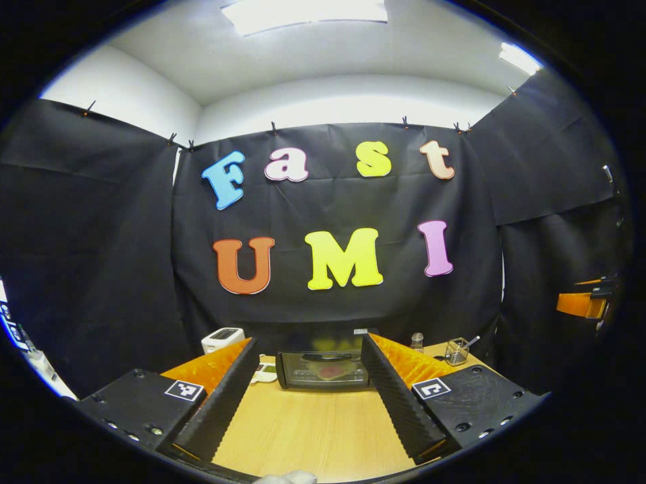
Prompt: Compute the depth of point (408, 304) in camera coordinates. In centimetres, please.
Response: Approximately 85.9 centimetres.

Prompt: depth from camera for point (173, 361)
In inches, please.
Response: I'd estimate 26.8 inches.

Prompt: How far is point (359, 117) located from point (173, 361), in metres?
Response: Approximately 1.880 metres.

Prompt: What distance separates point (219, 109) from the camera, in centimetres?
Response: Close to 146.9 centimetres.

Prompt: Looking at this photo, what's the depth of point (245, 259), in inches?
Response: Somewhere near 36.9 inches.

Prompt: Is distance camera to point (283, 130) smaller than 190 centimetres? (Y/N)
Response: Y

